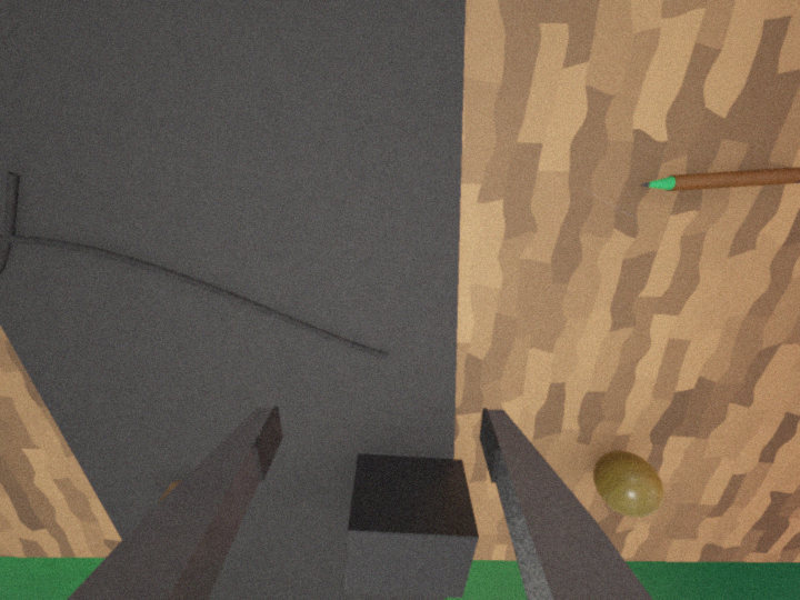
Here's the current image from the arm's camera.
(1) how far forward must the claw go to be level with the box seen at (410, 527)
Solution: approx. 2.5 centimetres
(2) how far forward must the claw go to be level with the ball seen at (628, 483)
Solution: approx. 5.2 centimetres
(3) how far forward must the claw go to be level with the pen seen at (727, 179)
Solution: approx. 7.6 centimetres
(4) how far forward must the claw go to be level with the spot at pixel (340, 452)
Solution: approx. 7.9 centimetres
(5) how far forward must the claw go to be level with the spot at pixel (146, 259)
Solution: approx. 7.6 centimetres
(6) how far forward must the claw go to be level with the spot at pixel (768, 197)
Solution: approx. 8.5 centimetres
